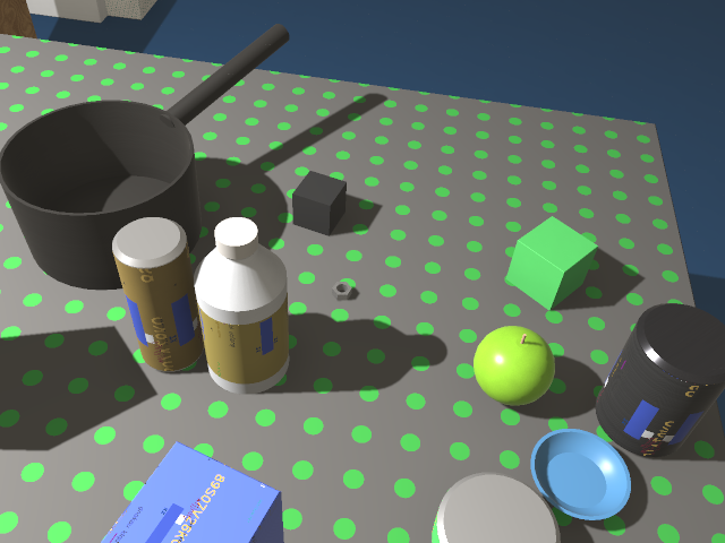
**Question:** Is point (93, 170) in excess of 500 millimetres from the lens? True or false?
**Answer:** True

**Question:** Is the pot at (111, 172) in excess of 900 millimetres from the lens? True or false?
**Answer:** False

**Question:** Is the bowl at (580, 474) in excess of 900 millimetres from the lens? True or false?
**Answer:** False

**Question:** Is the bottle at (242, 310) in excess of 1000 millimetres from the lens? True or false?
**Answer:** False

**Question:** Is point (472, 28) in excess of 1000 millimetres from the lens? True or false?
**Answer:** True

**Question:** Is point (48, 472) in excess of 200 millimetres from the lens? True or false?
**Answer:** True

